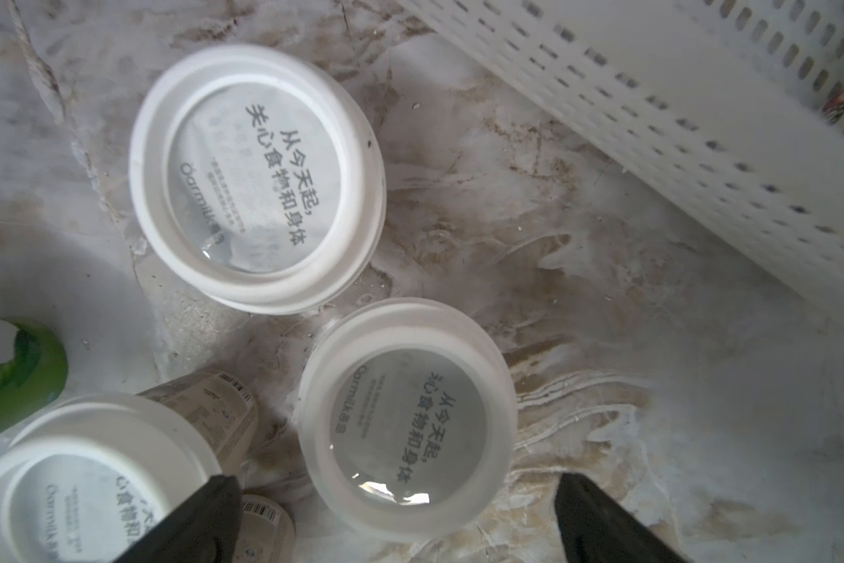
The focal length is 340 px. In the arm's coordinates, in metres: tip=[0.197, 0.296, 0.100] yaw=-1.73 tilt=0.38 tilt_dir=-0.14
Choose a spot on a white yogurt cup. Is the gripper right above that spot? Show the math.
White yogurt cup: at (259, 168)
Spot straight below the gripper: (403, 470)
Error right in the picture ~ -0.043 m
Error up in the picture ~ 0.086 m
Picture right, in the arm's axes = (cos(yaw), sin(yaw)) = (cos(-1.73), sin(-1.73)) = (-0.159, -0.987)
Picture up, in the arm's axes = (-sin(yaw), cos(yaw)) = (0.987, -0.159)
Move = error right * picture right + error up * picture up = -0.043 * (-0.159, -0.987) + 0.086 * (0.987, -0.159) = (0.092, 0.029) m
New position = tip + move = (0.197, 0.296) + (0.092, 0.029) = (0.289, 0.325) m
Distance to move = sqrt(0.092**2 + 0.029**2) = 0.096 m
Lined up (within 0.02 m)? 0.096 >= 0.02, so no
